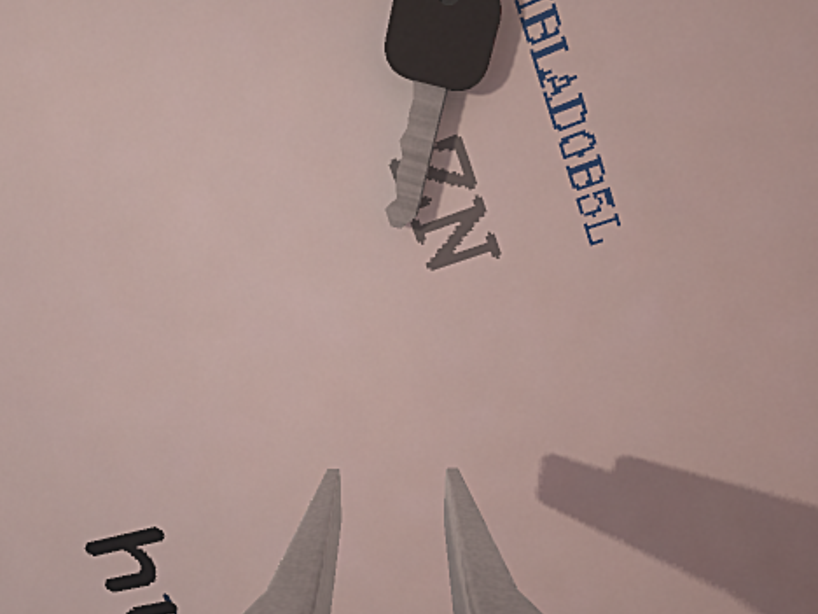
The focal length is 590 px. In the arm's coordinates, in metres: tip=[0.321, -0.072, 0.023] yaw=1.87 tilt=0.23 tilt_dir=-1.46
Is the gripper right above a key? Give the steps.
Key: pixel (436, 62)
Where the gripper would land: (423, 418)
Error right in the picture ≈ 0.001 m
Error up in the picture ≈ 0.073 m
Picture right, in the arm's axes = (cos(yaw), sin(yaw)) = (cos(1.87), sin(1.87)) = (-0.295, 0.956)
Picture up, in the arm's axes = (-sin(yaw), cos(yaw)) = (-0.956, -0.295)
Move = error right × picture right + error up × picture up = 0.001 × (-0.295, 0.956) + 0.073 × (-0.956, -0.295) = (-0.070, -0.021) m
New position = tip + move = (0.321, -0.072) + (-0.070, -0.021) = (0.251, -0.093) m
Length of the move = √((-0.070)² + (-0.021)²) = 0.073 m
Lined up (within 0.02 m)? 0.073 ≥ 0.02, so no
